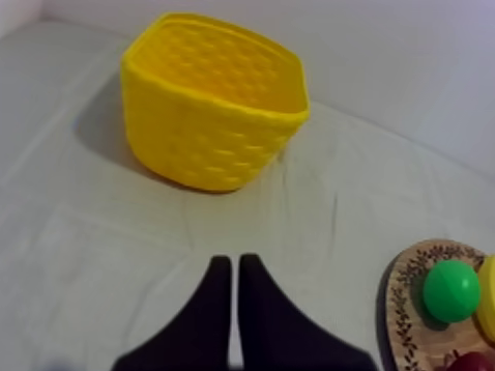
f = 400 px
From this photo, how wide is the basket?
roughly 18.2 cm
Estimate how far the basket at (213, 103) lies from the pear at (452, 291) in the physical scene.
roughly 30.5 cm
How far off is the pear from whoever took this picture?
roughly 36.1 cm
